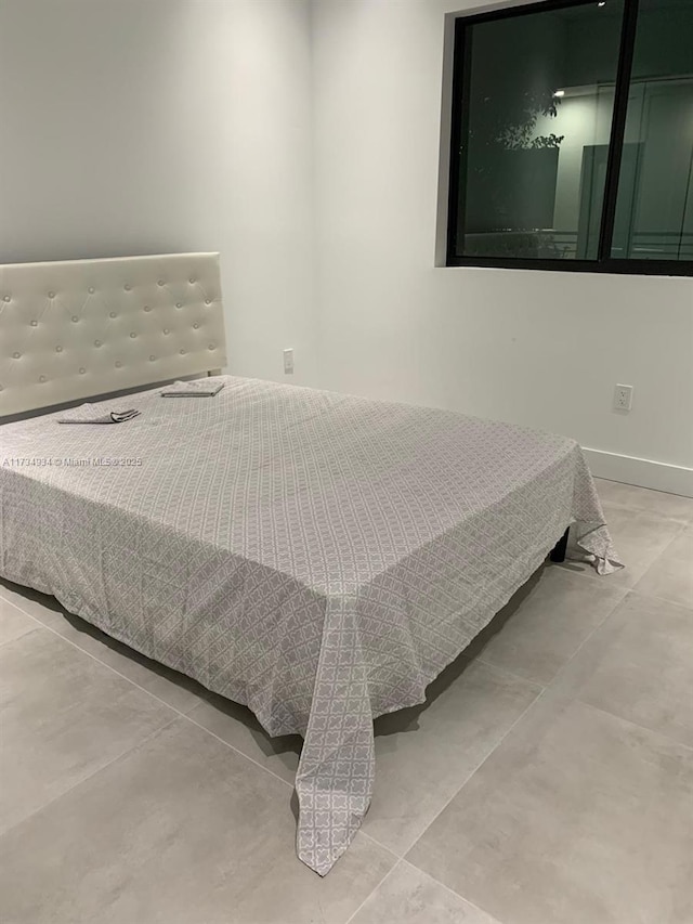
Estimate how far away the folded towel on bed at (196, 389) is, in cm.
306.2
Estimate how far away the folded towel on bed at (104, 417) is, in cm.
264.3
